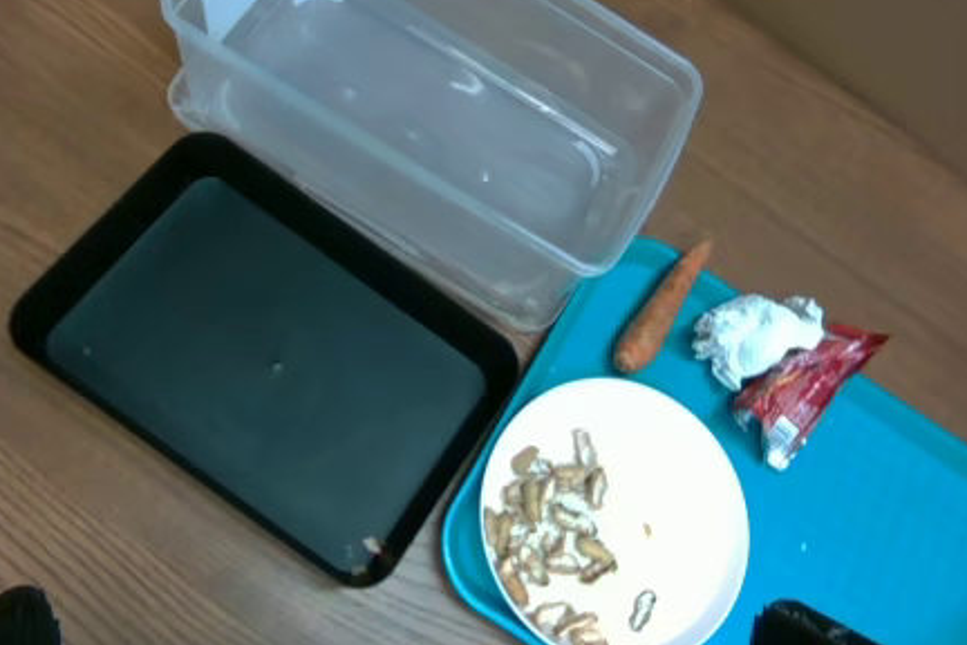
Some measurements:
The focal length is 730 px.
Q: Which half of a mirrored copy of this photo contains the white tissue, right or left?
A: left
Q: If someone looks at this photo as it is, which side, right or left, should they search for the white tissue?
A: right
